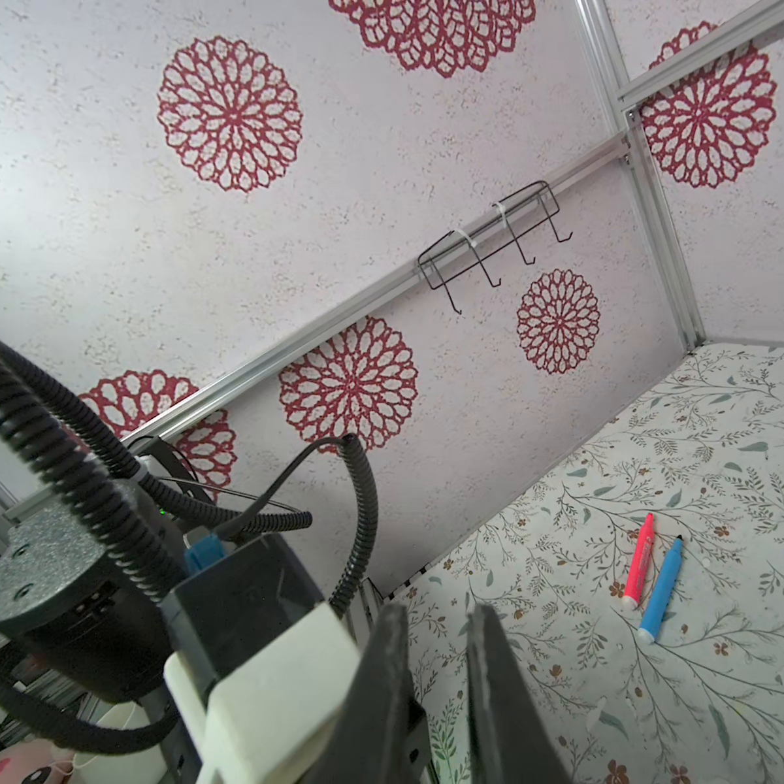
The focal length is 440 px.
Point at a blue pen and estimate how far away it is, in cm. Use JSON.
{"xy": [650, 627], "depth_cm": 41.3}
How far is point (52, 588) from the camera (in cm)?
14.0
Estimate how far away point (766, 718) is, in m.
0.33
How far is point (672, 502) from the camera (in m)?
0.54
